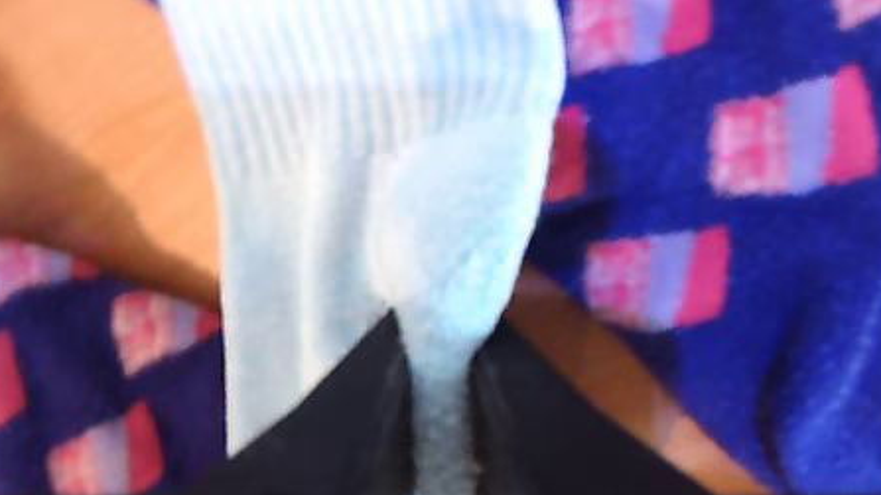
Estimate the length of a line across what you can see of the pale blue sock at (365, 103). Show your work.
Actual size ≈ 6.0 cm
Opposite edges: (205, 131), (565, 69)
Apparent size = √((565 − 205)² + (131 − 69)²) = 365 px
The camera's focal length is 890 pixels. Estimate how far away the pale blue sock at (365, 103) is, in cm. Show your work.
Distance = focal length × actual size / apparent size = 890 × 6.0 / 365 = 14.6 cm
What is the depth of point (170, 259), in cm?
17.9
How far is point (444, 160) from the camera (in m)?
0.138
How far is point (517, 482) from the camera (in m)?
0.089
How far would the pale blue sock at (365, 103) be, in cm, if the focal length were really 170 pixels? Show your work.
Distance = focal length × actual size / apparent size = 170 × 6.0 / 365 = 2.8 cm
